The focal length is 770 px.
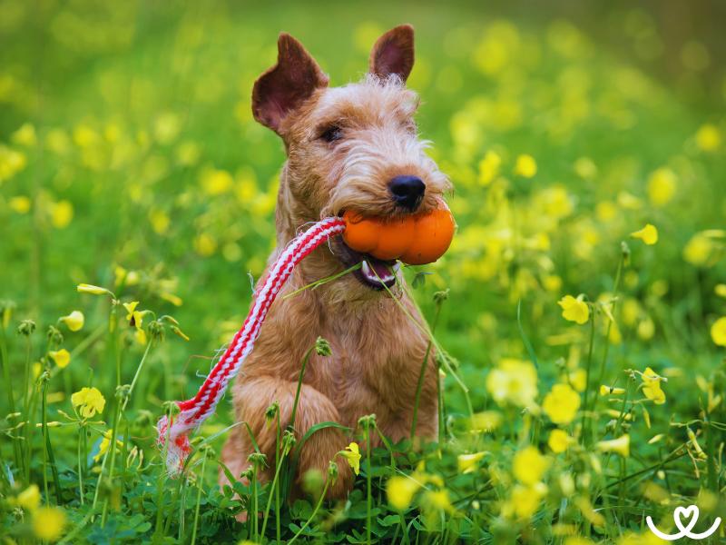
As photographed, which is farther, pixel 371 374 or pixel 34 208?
pixel 34 208

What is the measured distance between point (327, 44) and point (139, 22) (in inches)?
135

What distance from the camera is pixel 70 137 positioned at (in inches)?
328

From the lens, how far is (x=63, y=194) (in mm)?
6852

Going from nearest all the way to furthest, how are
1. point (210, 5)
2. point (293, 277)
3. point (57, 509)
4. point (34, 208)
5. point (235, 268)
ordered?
point (57, 509)
point (293, 277)
point (34, 208)
point (235, 268)
point (210, 5)

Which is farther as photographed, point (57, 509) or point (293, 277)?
point (293, 277)

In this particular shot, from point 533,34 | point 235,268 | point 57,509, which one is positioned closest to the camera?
point 57,509

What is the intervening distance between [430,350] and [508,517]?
963mm

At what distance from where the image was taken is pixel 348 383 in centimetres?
262

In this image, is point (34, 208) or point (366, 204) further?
point (34, 208)

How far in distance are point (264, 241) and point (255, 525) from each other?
3.79 meters

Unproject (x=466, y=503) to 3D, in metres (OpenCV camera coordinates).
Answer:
(0.34, 0.77, 2.55)

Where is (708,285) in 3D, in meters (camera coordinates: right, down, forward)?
(2.44, 0.09, 5.45)

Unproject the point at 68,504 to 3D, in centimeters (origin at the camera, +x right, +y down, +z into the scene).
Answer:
(-99, 78, 260)

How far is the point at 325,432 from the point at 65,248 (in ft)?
12.8

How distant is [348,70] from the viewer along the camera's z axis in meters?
10.9

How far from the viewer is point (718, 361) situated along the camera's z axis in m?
4.29

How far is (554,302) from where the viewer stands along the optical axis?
4645 millimetres

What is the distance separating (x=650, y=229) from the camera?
2.54 m

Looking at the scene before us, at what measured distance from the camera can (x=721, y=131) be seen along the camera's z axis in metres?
8.91

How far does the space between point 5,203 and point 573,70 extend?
9.64m

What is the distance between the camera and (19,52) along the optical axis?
35.1ft

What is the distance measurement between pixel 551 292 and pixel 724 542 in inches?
97.1
